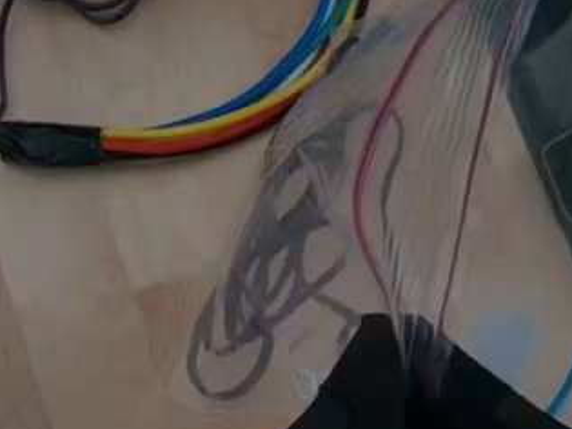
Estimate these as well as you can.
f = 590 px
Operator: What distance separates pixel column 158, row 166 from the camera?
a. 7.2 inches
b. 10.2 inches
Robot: b
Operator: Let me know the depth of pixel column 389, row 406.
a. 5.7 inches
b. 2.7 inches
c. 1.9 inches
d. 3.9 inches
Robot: b
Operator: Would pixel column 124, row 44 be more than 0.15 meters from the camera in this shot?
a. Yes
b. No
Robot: a
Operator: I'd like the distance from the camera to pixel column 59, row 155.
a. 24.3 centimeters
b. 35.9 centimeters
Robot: a
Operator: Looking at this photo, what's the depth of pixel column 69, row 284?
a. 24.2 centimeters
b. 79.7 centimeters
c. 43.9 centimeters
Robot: a
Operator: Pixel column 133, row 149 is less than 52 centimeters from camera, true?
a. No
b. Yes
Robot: b
